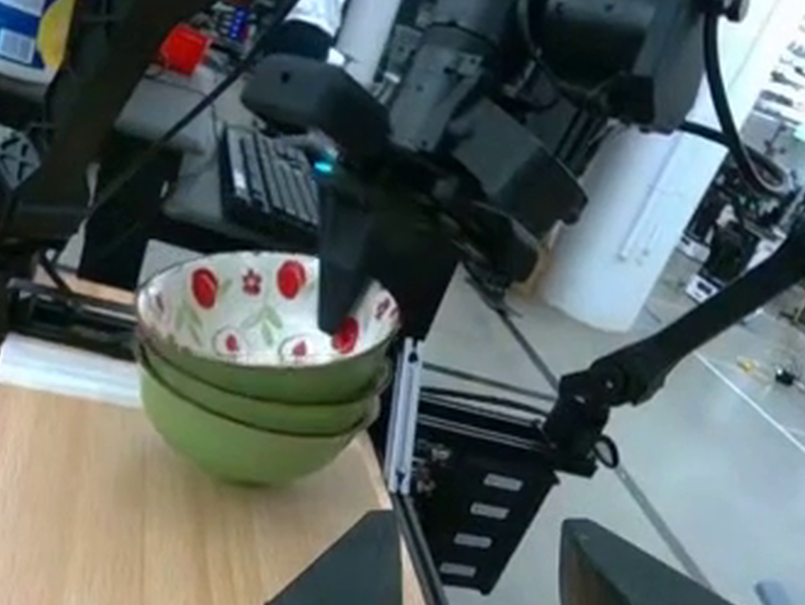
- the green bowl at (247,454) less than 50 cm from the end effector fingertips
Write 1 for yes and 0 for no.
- 1
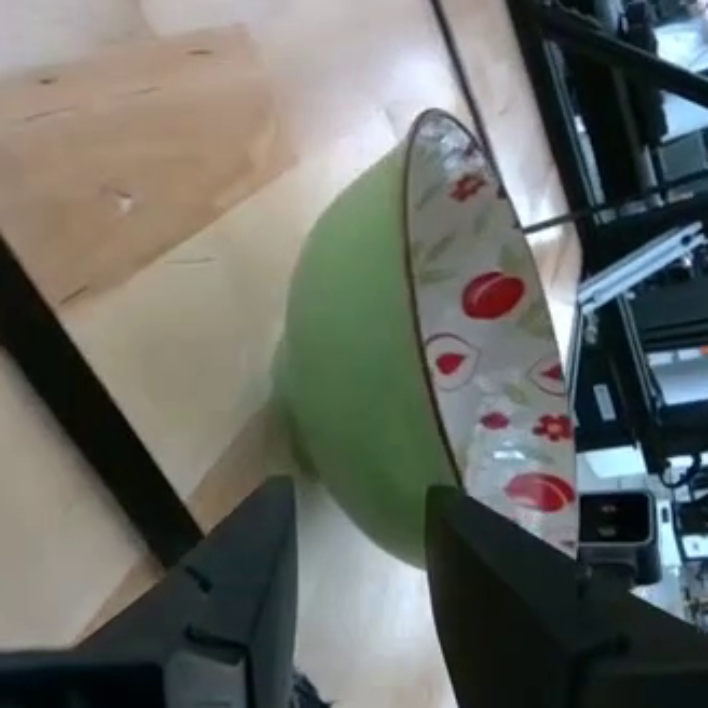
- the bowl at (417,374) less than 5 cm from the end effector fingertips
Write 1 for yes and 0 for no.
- 1
